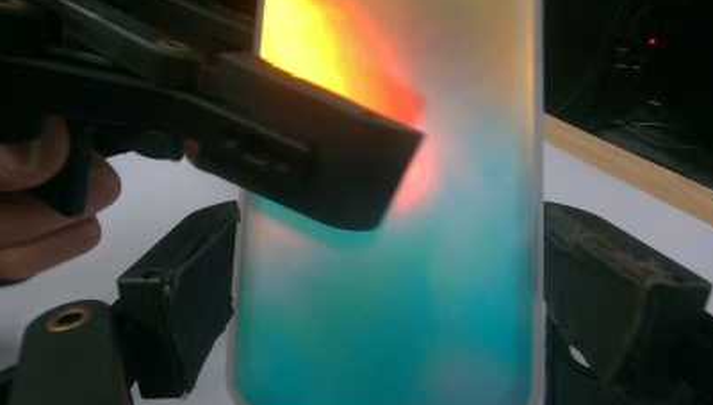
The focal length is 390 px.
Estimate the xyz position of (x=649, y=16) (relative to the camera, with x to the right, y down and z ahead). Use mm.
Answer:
(1185, -751, 1590)

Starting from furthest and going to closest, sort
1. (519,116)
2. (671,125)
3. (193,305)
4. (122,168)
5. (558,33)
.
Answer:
(671,125)
(558,33)
(122,168)
(519,116)
(193,305)

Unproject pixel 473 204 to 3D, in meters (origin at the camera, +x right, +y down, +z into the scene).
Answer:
(0.025, 0.000, 0.085)

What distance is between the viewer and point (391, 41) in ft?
0.293

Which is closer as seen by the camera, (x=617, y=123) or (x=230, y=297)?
(x=230, y=297)

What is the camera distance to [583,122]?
151.8 cm

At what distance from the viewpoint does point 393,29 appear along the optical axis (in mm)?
89

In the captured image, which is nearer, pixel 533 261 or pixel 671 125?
pixel 533 261

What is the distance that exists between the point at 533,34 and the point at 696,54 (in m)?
1.975

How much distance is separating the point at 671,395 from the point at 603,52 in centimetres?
149.3

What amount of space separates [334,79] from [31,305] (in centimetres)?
26.9

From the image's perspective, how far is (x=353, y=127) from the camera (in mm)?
73

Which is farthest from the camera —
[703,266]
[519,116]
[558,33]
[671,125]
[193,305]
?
[671,125]

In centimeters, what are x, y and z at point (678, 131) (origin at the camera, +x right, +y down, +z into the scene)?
(131.8, -29.3, 161.2)

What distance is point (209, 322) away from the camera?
0.238 feet

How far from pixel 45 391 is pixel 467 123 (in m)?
0.085

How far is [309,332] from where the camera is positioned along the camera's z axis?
0.083 m

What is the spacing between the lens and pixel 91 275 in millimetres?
265

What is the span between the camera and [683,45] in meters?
1.583

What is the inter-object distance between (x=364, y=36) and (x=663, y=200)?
1.367 ft

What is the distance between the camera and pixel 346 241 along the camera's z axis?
8.4cm

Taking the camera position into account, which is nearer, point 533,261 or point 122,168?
point 533,261
